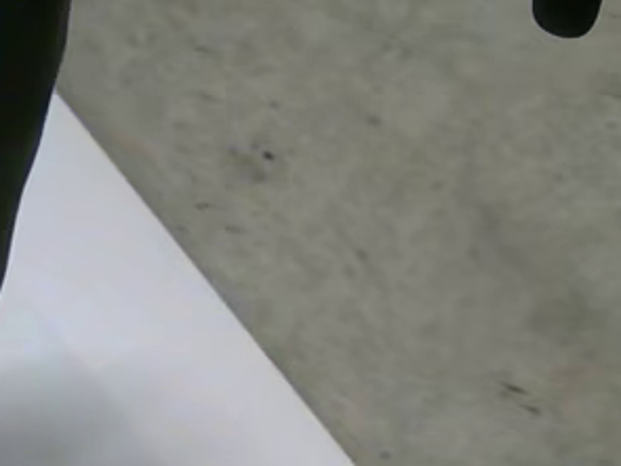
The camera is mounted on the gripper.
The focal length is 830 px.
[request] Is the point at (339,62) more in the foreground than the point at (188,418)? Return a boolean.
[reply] false
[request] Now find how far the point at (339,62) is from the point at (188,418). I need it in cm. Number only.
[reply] 22.7
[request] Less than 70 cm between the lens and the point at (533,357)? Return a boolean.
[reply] true
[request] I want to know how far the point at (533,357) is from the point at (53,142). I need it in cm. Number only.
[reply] 29.9
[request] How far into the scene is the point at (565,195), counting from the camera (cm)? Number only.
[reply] 46.8
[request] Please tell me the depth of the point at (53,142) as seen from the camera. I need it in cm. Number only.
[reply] 48.7
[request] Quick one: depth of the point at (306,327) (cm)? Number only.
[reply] 51.7
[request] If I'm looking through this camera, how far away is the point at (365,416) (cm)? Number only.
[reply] 51.2
